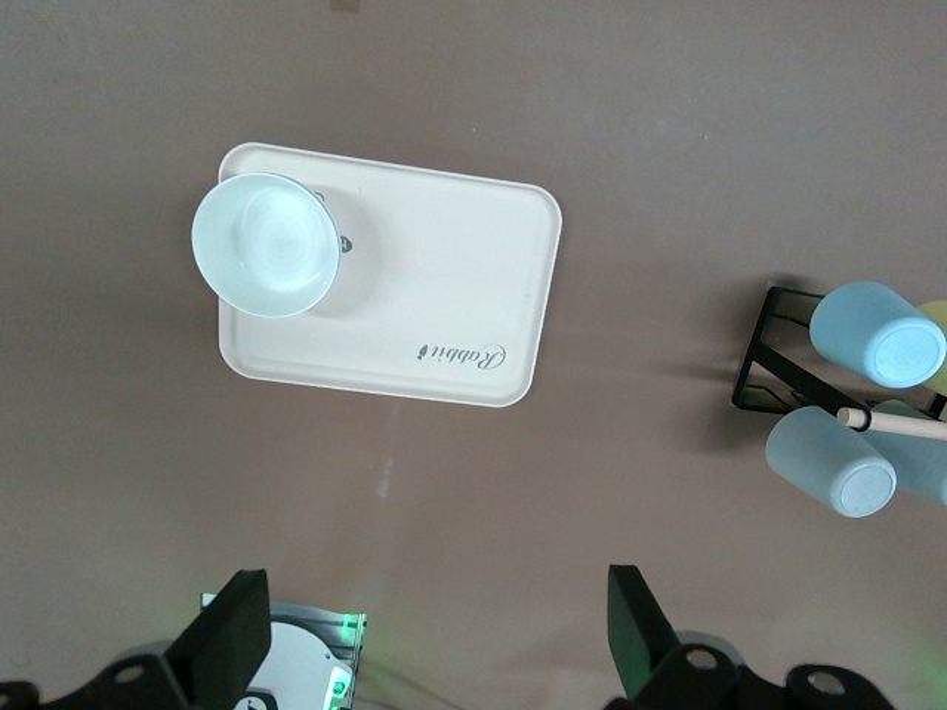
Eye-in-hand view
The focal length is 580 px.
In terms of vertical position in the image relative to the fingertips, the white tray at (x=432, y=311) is further up.
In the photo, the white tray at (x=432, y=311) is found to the left of the gripper.
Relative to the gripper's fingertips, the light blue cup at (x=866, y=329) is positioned 12.2 in right, 2.5 in up and 11.1 in forward.
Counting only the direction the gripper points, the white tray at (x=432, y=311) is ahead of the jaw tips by 15.8 in.
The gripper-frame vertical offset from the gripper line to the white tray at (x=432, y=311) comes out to 3.0 in up.
